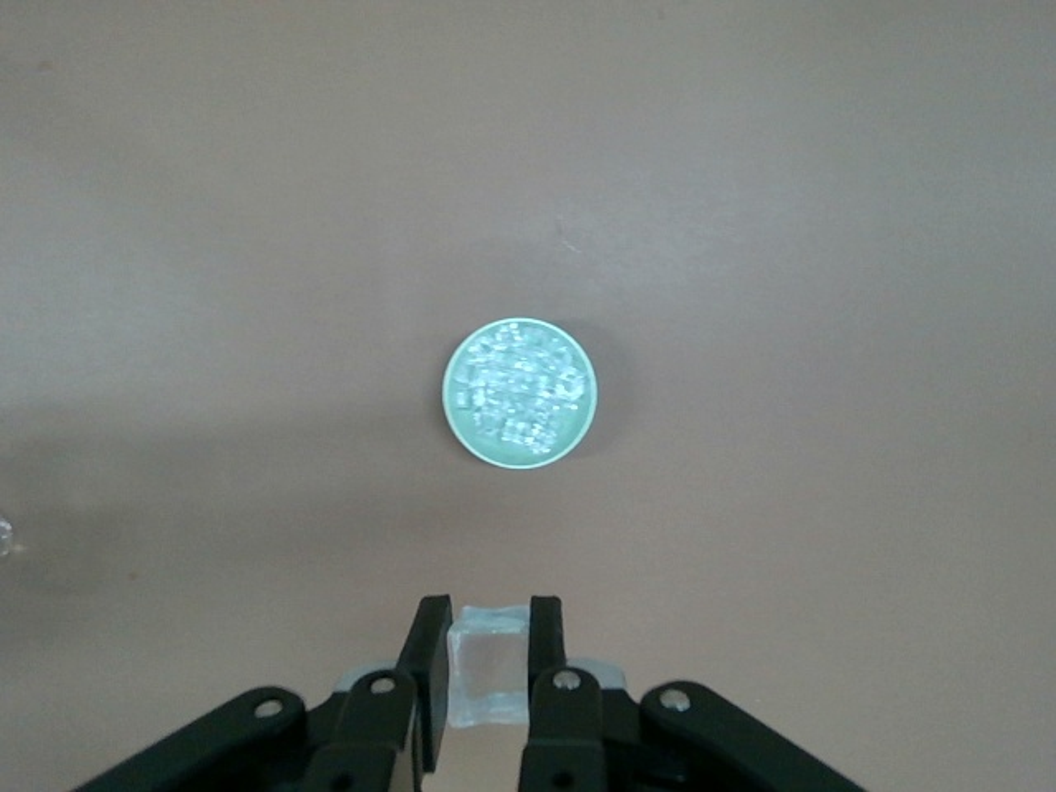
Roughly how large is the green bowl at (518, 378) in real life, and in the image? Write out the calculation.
Physical size ≈ 13.6 cm
Edge pixels: (443, 393), (596, 393)
Size in the image = 596 - 443 = 153 px
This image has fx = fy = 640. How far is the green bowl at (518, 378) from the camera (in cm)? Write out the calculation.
Depth = focal length × physical size / size in the image = 640 × 13.6 / 153 = 56.9 cm
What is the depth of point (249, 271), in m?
0.603
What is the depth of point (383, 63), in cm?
57.7
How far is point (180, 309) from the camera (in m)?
0.608
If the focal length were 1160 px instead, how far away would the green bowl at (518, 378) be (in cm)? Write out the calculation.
Depth = focal length × physical size / size in the image = 1160 × 13.6 / 153 = 103.1 cm
